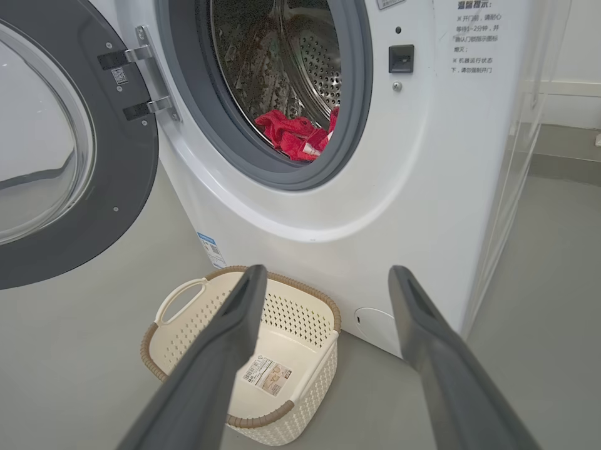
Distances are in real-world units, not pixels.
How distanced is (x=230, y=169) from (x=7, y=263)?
1.082 ft

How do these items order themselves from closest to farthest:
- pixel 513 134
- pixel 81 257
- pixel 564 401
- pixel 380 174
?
pixel 513 134, pixel 380 174, pixel 564 401, pixel 81 257

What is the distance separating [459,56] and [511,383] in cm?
45.6

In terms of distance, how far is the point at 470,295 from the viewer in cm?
32.0

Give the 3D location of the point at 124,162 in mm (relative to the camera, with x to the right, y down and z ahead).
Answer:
(-271, -97, 478)

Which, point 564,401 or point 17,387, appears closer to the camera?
point 564,401

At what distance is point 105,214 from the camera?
48.8cm

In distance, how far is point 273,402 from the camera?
473 mm

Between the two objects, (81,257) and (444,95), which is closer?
(444,95)

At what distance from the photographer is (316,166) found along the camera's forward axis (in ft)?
1.22

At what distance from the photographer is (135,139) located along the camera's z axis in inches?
18.76

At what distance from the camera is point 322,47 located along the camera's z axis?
60.2 cm

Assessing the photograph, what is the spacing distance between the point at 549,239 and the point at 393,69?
1.991 feet

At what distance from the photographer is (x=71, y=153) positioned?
0.42 m

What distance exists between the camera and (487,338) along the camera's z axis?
18.96 inches

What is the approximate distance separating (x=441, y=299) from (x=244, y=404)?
13.65 inches

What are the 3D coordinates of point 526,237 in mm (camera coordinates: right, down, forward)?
(495, 28, 635)

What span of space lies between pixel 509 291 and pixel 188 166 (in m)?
0.62

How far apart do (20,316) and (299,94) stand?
2.818 feet

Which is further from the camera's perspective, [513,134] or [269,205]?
[269,205]

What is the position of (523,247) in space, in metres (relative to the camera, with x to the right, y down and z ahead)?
(0.475, 0.047, 0.617)

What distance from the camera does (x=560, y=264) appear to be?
0.56 meters

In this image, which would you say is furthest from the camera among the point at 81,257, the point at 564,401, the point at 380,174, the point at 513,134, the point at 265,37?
the point at 265,37
